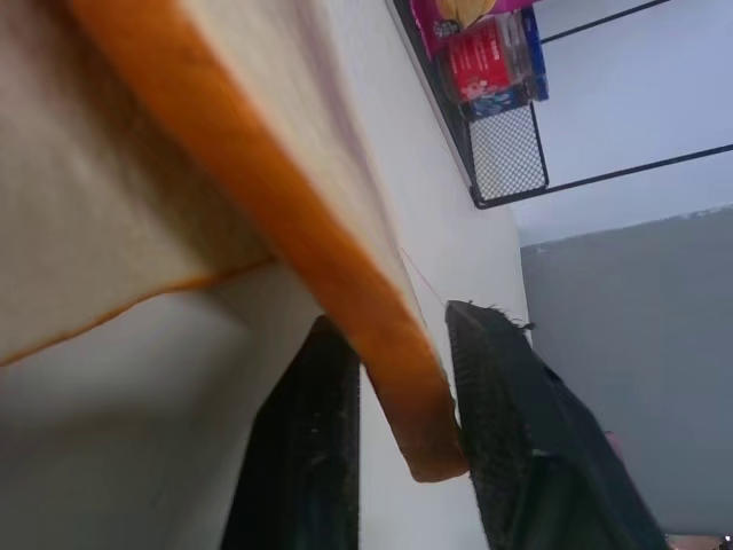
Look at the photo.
Is the red-lidded jar at <487, 59> more remote from the camera than the spot at <151, 246>?
(A) Yes (B) No
=> A
How much distance separates the camera from the spot at <180, 415>?
(A) 166 mm (B) 18 mm (C) 38 mm (D) 79 mm
=> D
Would you say the spot at <389, 182> is behind the spot at <435, 68>, depth-wise, from the camera's view?
(A) Yes (B) No
=> B
